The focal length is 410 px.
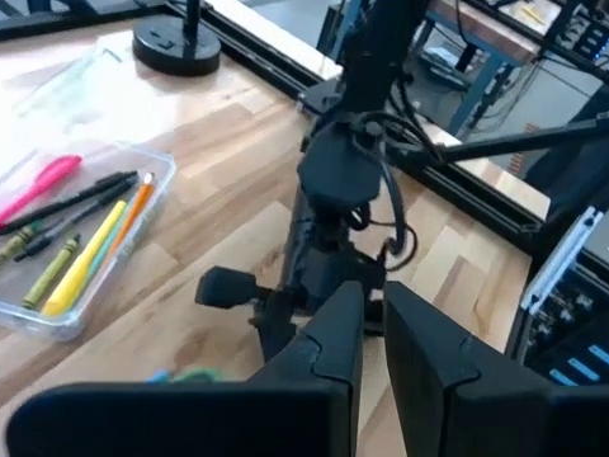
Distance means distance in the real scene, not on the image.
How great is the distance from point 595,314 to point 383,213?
345mm

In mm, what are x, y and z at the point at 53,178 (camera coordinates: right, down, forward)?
(-250, -50, 431)

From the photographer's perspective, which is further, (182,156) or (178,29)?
(178,29)

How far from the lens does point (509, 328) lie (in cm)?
46.9

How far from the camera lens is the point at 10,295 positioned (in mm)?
350

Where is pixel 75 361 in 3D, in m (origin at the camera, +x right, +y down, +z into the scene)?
(-0.176, 0.102, 0.329)

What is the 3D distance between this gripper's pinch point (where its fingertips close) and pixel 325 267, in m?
0.22

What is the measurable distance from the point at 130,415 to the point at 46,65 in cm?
64.5

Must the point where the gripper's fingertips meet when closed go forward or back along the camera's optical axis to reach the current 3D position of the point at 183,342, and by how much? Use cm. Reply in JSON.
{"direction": "forward", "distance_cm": 25.3}

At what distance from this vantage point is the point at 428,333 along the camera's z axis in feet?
0.24

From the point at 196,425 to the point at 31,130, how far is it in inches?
21.19

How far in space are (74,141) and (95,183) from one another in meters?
0.07

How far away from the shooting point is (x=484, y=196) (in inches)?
24.22

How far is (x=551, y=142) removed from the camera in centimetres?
47.7

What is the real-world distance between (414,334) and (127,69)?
63.4cm

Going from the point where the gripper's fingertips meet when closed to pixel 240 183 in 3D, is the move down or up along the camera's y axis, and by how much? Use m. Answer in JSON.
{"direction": "up", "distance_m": 0.074}

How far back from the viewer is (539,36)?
4.506 ft

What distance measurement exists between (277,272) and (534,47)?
140.9cm

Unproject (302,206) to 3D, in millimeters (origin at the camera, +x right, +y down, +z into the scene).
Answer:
(-1, -19, 357)

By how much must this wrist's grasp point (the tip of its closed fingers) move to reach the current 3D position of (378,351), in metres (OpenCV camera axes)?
(0.055, 0.102, 0.295)

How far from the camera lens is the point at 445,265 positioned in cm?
51.1

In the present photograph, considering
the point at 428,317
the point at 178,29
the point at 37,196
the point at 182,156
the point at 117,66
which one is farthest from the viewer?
the point at 178,29

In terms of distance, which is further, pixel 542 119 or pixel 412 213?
pixel 542 119

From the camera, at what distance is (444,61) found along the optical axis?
8.250 feet

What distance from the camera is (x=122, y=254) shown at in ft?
1.32

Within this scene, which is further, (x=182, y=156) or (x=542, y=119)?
(x=542, y=119)

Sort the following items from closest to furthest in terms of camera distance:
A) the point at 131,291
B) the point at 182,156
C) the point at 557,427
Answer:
the point at 557,427
the point at 131,291
the point at 182,156
